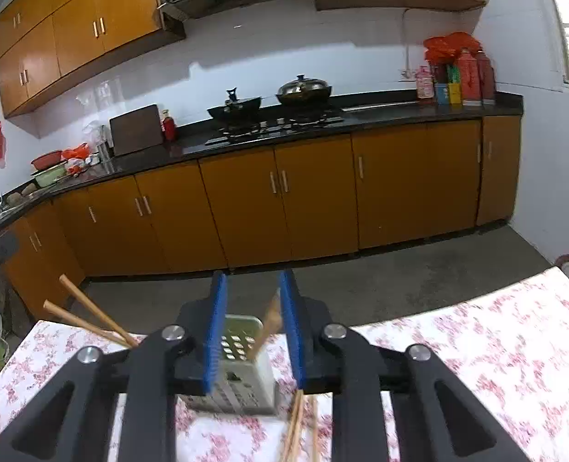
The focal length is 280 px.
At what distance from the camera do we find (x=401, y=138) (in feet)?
4.174

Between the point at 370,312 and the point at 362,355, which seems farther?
the point at 370,312

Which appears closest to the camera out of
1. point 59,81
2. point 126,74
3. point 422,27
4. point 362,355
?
point 362,355

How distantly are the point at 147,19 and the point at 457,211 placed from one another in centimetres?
211.4

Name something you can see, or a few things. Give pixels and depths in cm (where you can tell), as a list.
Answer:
- flowered tablecloth (484,352)
- pale green perforated holder (243,370): 25.3 cm

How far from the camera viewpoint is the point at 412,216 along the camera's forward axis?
147.9 cm

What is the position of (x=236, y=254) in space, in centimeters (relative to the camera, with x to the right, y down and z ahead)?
(-27.1, 13.4, 159.8)

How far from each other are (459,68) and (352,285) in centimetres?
147.0

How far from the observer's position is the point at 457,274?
130.6cm

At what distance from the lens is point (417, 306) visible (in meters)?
1.203

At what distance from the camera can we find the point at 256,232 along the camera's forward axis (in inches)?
60.06

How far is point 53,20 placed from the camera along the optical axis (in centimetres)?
98.4

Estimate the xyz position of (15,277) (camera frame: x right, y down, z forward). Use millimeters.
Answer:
(-1538, 314, 1063)

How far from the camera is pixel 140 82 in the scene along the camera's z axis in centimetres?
161.0

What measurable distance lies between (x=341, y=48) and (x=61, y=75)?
74.10 inches

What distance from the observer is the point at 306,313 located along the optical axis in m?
0.095

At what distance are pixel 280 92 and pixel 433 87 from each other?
3.449 feet

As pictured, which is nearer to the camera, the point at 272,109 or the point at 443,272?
the point at 443,272
